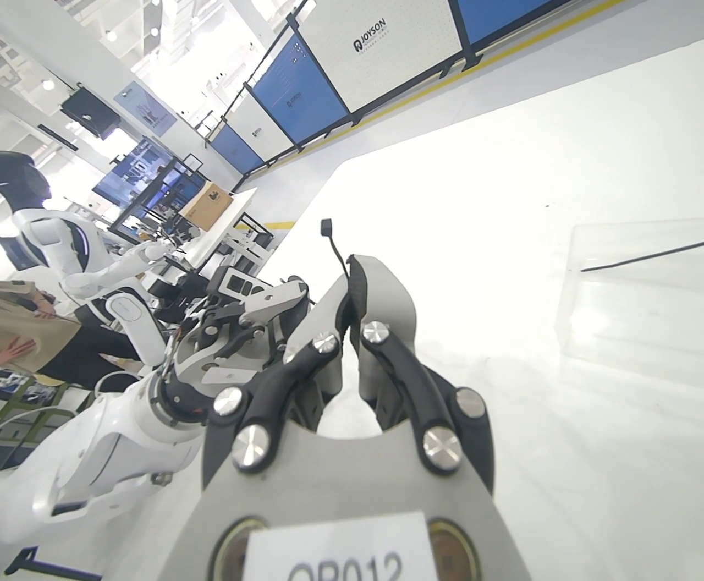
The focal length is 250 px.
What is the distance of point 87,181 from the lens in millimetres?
3347

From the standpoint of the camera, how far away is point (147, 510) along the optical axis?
0.396 meters

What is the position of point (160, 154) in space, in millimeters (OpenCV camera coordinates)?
(-3005, -1715, 3556)

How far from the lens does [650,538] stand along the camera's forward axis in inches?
4.85

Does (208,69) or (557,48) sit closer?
(557,48)

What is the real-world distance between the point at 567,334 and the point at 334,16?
2.801m

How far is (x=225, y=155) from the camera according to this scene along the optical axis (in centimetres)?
431.5

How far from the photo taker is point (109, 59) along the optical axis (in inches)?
119.34

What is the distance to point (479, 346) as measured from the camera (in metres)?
0.229

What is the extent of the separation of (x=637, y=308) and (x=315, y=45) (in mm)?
3002

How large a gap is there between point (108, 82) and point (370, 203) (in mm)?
4737

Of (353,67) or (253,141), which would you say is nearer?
(353,67)

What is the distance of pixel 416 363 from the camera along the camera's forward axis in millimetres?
79

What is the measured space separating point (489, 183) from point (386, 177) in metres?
0.226

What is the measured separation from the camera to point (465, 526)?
48 mm

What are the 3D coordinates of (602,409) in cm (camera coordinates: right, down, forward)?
(15.5, 9.0, 16.1)

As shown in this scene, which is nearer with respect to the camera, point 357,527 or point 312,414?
point 357,527

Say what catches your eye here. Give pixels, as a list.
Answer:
- clear box [606, 329]
